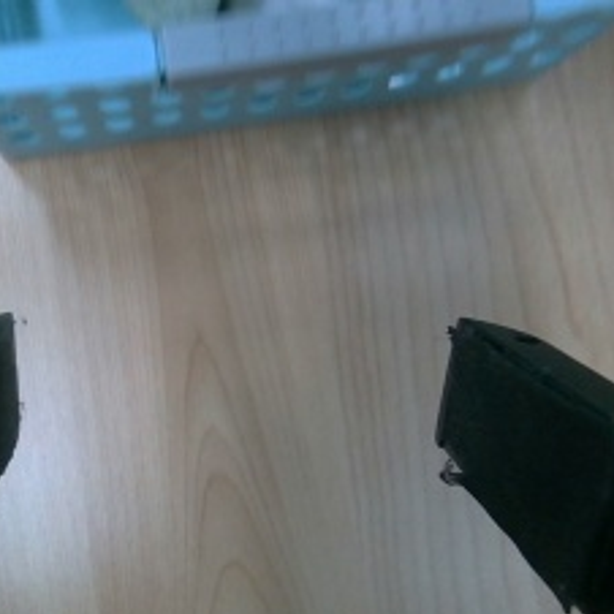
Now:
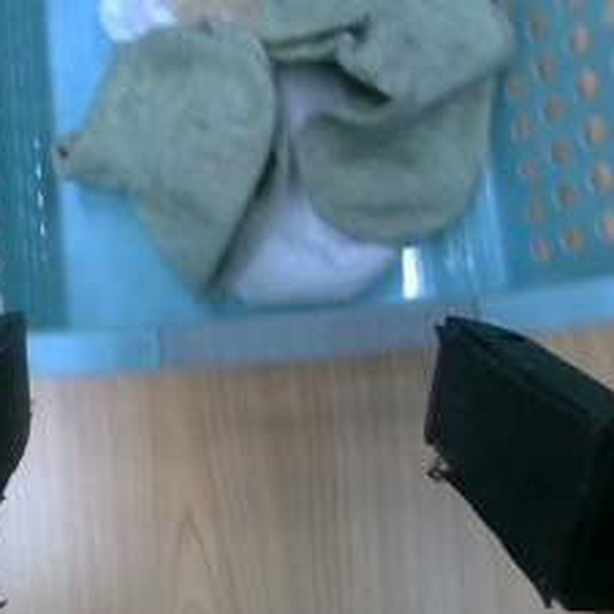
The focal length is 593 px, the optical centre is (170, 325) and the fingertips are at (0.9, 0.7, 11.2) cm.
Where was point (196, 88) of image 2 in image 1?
out of view
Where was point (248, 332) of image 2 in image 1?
[258, 25]
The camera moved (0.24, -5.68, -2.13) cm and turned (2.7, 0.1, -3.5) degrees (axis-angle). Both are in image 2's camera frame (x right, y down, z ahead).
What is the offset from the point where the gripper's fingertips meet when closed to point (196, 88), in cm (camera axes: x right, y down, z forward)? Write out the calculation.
Same point in image 1: out of view, so can't triangulate
Depth by eye ≈ 18.1 cm
Right of the camera = (x - centre x) × depth / focal length = (196 - 170) × 18.1 / 593 = 0.8 cm
Down from the camera = (y - centre y) × depth / focal length = (88 - 325) × 18.1 / 593 = -7.2 cm
Offset = (right, down, depth) - fingertips = (0.8, -7.2, 18.1) - (0.9, 0.7, 11.2) = (-0.1, -7.9, 6.9) cm
Between the fingers? no
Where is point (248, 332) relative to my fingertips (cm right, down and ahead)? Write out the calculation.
Same point in image 1: (258, 25)
Lens distortion: small
With the camera's turn undone = (258, 25) rotated by (-2.7, -0.1, 3.5) degrees = (272, 65)
Disparity in y = 65 - 332 = -267 px
Pixels from centre = 65 - 325 = -260 px
Depth = (focal length × move down - pixels from centre × move ahead) / disparity = (593 × (-5.68) - (-260) × (-2.13)) / (-267) = (-3368.24 - 553.8) / (-267) = -3922.04 / (-267) = 14.7 cm
Right of the camera = (x - centre x) × depth / focal length = (248 - 170) × 14.7 / 593 = 1.9 cm
Down from the camera = (y - centre y) × depth / focal length = (332 - 325) × 14.7 / 593 = 0.2 cm
Offset = (right, down, depth) - fingertips = (1.9, 0.2, 14.7) - (0.9, 0.7, 11.2) = (1.0, -0.5, 3.5) cm
Between the fingers? no
